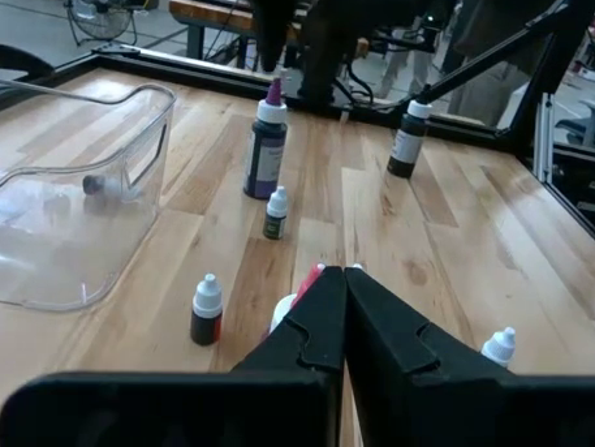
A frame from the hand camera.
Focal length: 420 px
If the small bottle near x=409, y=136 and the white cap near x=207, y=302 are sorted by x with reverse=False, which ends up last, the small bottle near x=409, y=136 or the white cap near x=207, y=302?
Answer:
the small bottle
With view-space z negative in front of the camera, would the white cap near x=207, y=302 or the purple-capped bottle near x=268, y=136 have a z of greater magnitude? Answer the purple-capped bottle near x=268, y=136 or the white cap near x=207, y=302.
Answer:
the purple-capped bottle
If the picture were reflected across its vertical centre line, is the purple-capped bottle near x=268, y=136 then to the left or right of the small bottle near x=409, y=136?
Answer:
right
